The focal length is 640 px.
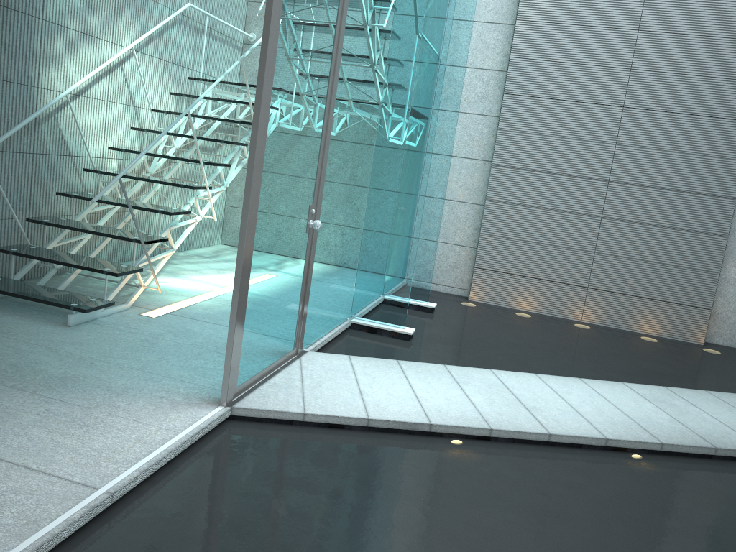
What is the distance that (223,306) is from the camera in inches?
163

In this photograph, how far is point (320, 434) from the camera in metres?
2.59

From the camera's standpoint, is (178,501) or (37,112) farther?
(37,112)

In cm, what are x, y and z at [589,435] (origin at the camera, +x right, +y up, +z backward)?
(99, -81, -283)

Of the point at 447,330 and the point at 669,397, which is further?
the point at 447,330

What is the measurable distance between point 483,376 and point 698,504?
4.01ft

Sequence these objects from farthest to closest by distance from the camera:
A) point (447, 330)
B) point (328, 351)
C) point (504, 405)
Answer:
1. point (447, 330)
2. point (328, 351)
3. point (504, 405)

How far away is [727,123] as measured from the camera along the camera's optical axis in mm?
5132

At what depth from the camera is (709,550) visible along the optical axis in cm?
214

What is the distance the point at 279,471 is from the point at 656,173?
433cm

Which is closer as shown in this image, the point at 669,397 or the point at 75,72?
the point at 669,397

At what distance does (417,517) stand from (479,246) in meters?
3.87

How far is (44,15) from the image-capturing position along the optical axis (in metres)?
3.84

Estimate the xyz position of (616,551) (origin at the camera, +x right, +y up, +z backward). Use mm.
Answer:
(798, -957, -2047)

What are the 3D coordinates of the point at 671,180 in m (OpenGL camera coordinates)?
(2.51, 0.61, -5.27)

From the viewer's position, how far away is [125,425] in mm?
2298

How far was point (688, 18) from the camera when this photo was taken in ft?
16.8

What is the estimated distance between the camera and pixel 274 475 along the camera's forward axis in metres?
2.21

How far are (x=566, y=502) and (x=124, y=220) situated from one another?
311cm

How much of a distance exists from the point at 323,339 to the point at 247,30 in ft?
12.6

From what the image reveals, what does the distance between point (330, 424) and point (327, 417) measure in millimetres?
44

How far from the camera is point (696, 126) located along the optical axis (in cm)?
519

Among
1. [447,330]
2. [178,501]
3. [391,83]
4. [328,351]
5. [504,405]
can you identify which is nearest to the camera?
[178,501]
